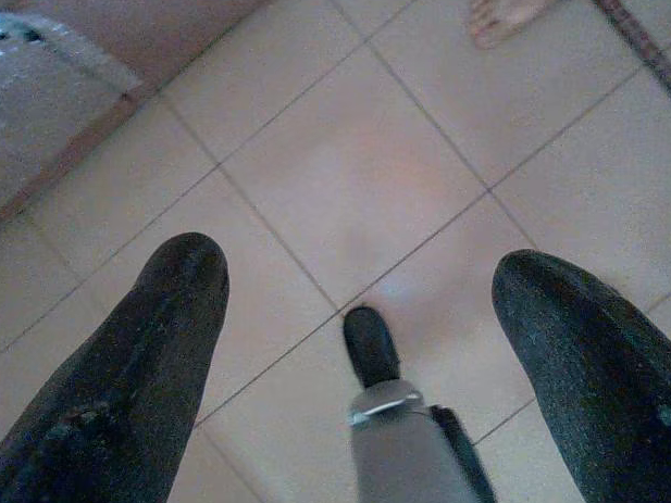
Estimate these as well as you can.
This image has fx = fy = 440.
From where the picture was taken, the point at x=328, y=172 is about 0.672 m away.
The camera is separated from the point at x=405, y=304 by 0.670 m.
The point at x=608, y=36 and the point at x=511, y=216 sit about 0.295 m from each other.
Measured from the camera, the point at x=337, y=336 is 0.666 m away.
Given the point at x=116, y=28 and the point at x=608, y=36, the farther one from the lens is the point at x=608, y=36.
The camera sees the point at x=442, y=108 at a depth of 0.657 m.
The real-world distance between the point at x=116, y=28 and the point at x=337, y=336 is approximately 0.476 m.
